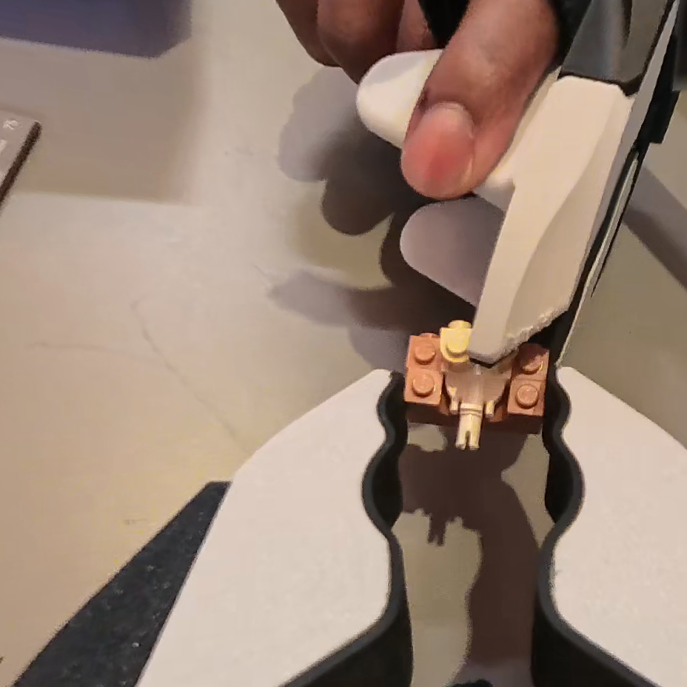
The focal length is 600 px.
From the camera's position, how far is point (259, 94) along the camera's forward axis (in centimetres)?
24.2

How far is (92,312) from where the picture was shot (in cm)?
19.3

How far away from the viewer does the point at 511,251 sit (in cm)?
11.2

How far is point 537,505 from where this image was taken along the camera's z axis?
0.576ft

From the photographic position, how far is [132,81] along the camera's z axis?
9.32 inches

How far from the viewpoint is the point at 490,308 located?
0.114m

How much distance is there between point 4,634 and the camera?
0.493 ft

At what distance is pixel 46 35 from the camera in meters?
0.240
